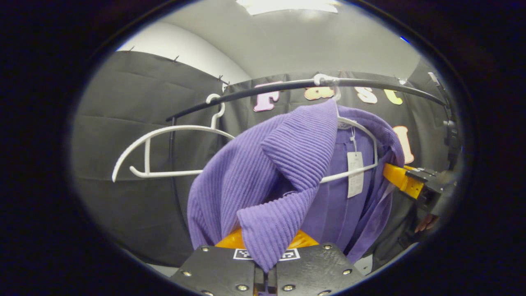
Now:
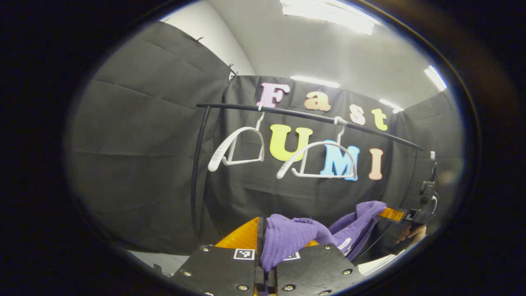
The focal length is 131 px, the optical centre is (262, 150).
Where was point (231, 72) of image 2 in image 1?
[223, 83]
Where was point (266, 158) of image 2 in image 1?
hidden
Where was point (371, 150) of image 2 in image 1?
[395, 129]
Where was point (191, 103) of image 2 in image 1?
[186, 122]
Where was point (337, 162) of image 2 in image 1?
hidden
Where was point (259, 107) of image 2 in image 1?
[212, 100]
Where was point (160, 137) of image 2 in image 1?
[159, 160]
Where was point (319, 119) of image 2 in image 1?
[291, 87]
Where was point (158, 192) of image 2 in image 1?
[168, 214]
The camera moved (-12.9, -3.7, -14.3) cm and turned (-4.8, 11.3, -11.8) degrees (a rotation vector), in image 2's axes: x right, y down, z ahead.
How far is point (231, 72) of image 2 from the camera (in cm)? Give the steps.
Match in image 1: (223, 83)
Lens distortion: too large to triangulate
Estimated depth ≈ 129.4 cm
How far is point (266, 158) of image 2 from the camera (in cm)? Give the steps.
Match in image 1: hidden, so can't triangulate
Estimated depth ≈ 99.9 cm
